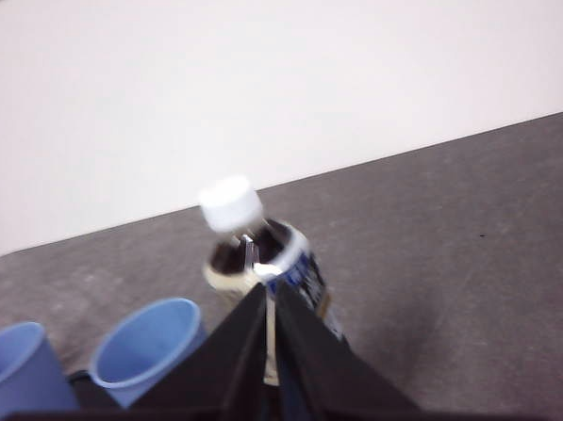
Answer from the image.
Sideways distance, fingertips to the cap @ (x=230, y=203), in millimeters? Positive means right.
-21
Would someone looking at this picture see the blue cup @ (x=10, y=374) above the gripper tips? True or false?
false
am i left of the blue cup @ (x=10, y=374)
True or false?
false
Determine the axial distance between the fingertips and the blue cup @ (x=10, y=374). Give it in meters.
0.156
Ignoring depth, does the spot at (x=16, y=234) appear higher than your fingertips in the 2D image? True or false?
true
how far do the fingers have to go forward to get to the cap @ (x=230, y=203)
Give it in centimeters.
10.5
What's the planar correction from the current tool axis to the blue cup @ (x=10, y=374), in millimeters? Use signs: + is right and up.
[-203, -181]
